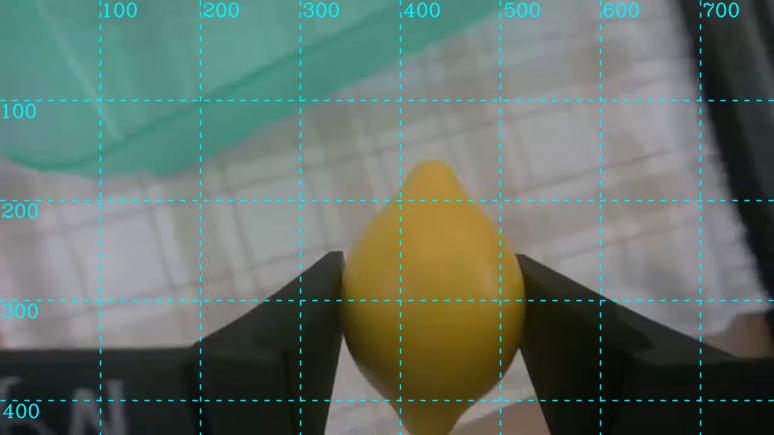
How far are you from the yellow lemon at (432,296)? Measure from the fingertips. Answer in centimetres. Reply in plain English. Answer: About 2.9 cm from the yellow lemon at (432,296).
